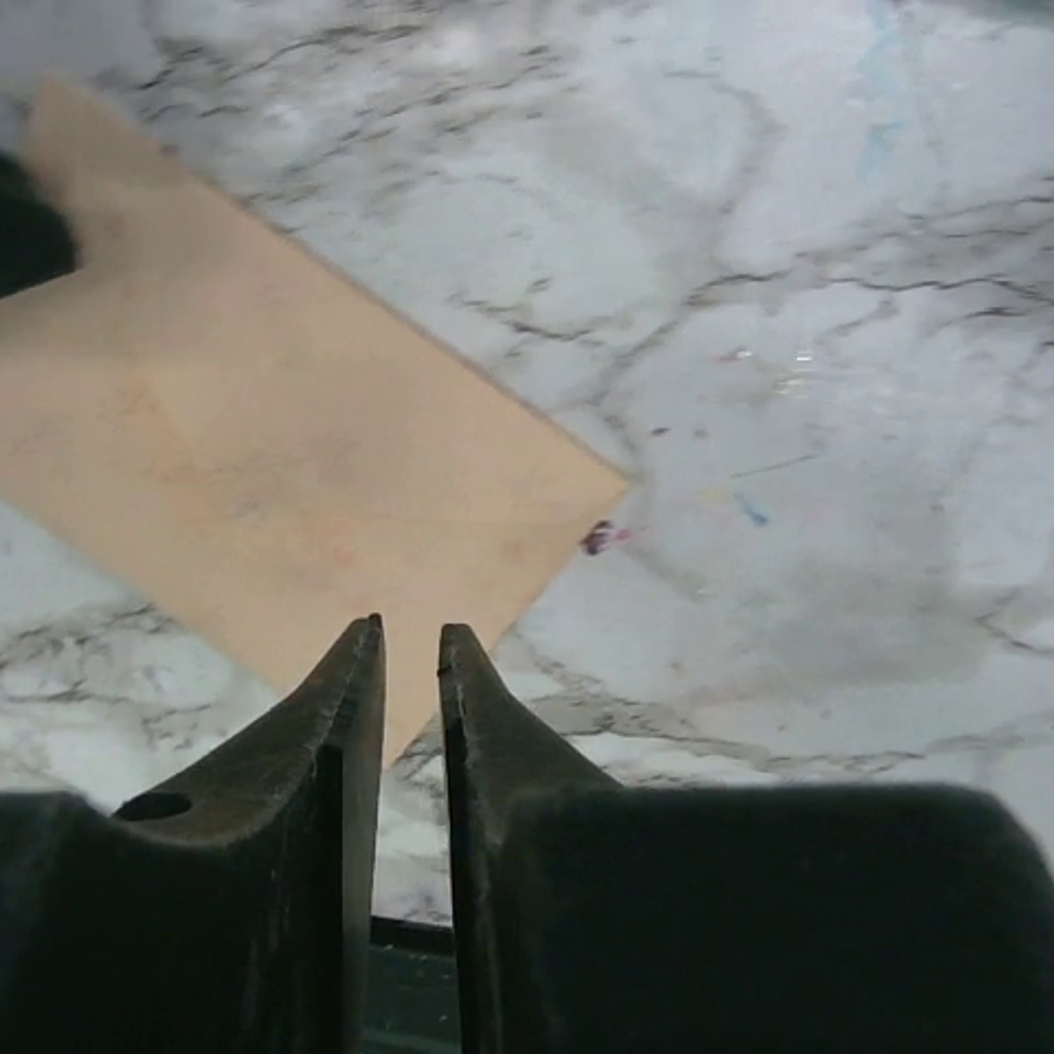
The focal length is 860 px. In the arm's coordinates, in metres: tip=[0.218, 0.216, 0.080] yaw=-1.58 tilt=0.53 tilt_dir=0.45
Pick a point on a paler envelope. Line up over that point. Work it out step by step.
Paler envelope: pixel (203, 407)
Spot straight below the gripper: (494, 506)
Gap right in the image ≈ -0.074 m
Gap up in the image ≈ 0.022 m
Image right, in the arm's axes = (cos(yaw), sin(yaw)) = (cos(-1.58), sin(-1.58)) = (-0.009, -1.000)
Image up, in the arm's axes = (-sin(yaw), cos(yaw)) = (1.000, -0.009)
Move = gap right × image right + gap up × image up = -0.074 × (-0.009, -1.000) + 0.022 × (1.000, -0.009) = (0.023, 0.074) m
Target = tip + move = (0.218, 0.216) + (0.023, 0.074) = (0.241, 0.290) m
Length of the move = √(0.023² + 0.074²) = 0.077 m
Lined up already (within 0.02 m)? 0.077 ≥ 0.02, so no
